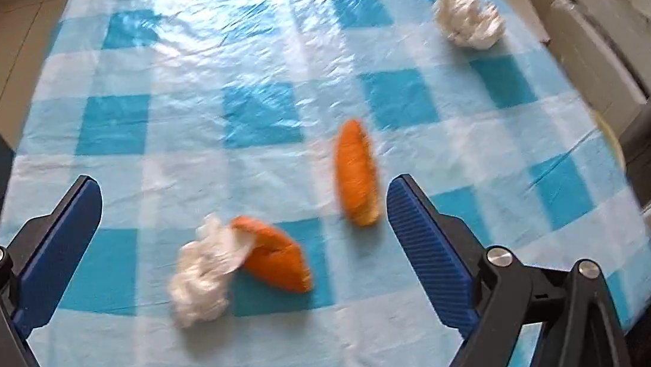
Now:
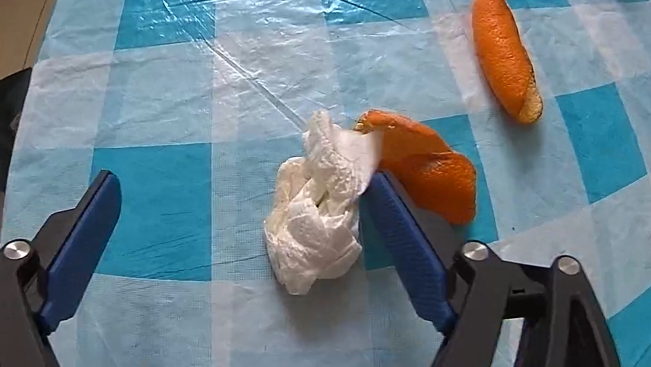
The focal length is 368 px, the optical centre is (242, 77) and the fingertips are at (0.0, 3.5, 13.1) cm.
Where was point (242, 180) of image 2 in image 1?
[157, 254]
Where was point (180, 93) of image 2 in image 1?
[119, 193]
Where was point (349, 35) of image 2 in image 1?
[240, 156]
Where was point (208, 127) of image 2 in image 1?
[136, 218]
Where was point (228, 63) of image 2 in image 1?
[153, 173]
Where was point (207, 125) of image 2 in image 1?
[136, 216]
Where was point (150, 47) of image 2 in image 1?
[100, 156]
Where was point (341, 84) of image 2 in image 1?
[229, 193]
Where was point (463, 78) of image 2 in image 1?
[321, 190]
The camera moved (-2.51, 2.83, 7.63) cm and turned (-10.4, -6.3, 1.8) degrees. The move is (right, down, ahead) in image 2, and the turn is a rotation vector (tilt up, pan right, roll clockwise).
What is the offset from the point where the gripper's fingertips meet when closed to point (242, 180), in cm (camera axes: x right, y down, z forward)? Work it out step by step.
In image 1: (157, 254)
Lens distortion: too large to triangulate
Depth: about 14.0 cm
Right of the camera = (x - centre x) * depth / focal length = (242 - 242) * 14.0 / 368 = 0.0 cm
Down from the camera = (y - centre y) * depth / focal length = (180 - 77) * 14.0 / 368 = 3.9 cm
Offset = (right, down, depth) - fingertips = (0.0, 3.9, 14.0) - (0.0, 3.5, 13.1) = (0.0, 0.4, 0.9) cm
Would closing now pinch that exact spot? maybe
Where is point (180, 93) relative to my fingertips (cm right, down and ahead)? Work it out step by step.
In image 1: (119, 193)
Lens distortion: too large to triangulate
Depth: about 16.7 cm
Right of the camera = (x - centre x) * depth / focal length = (180 - 242) * 16.7 / 368 = -2.8 cm
Down from the camera = (y - centre y) * depth / focal length = (93 - 77) * 16.7 / 368 = 0.7 cm
Offset = (right, down, depth) - fingertips = (-2.8, 0.7, 16.7) - (0.0, 3.5, 13.1) = (-2.8, -2.8, 3.6) cm
Would closing now pinch that exact spot? no
